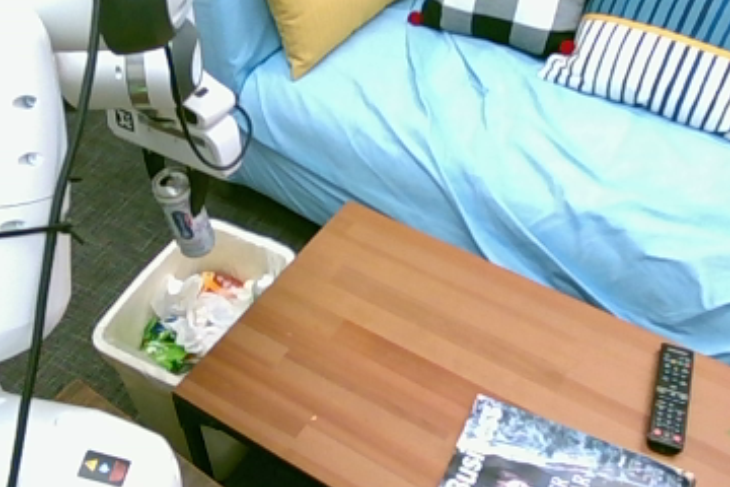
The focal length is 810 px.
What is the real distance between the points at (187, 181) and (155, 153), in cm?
5.9
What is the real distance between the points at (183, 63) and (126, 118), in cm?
23.1
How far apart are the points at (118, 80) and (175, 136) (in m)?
0.183
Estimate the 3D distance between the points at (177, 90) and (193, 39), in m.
0.057
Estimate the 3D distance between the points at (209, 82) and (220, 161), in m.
0.096
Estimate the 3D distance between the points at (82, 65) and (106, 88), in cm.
3.2
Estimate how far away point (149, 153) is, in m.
1.077
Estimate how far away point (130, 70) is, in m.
0.832
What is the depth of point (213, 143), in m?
0.975
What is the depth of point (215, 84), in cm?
98.1
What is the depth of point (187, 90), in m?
0.869
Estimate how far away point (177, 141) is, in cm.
101.8
